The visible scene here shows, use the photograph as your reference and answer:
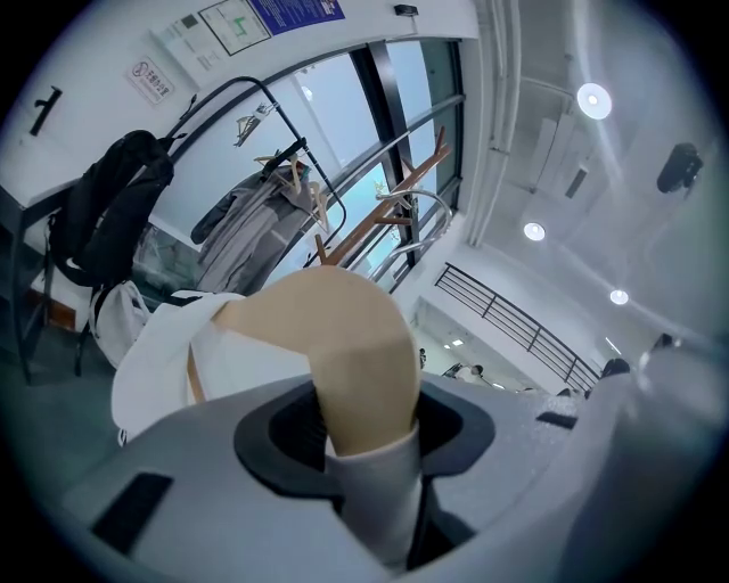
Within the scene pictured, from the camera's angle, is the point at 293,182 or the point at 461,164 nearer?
the point at 293,182

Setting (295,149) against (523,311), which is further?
(523,311)

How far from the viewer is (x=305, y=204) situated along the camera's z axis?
2.473 feet

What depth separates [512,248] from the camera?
13.892ft

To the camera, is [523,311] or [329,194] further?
[523,311]

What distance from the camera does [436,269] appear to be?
14.763 ft

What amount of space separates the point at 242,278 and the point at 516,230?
19.676 ft

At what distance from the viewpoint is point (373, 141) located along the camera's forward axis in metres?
1.354

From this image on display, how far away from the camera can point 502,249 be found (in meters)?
4.516

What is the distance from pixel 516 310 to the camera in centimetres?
375.5

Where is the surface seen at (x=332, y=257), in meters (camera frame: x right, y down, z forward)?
(-0.076, -0.076, 0.412)

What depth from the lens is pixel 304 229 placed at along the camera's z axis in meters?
1.399

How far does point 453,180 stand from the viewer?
3058 millimetres

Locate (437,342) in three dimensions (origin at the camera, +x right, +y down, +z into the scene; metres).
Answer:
(2.760, 1.968, 5.890)

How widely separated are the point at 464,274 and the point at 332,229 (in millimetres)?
4349

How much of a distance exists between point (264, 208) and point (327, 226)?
354 millimetres

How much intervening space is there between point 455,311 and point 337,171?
4.253 meters

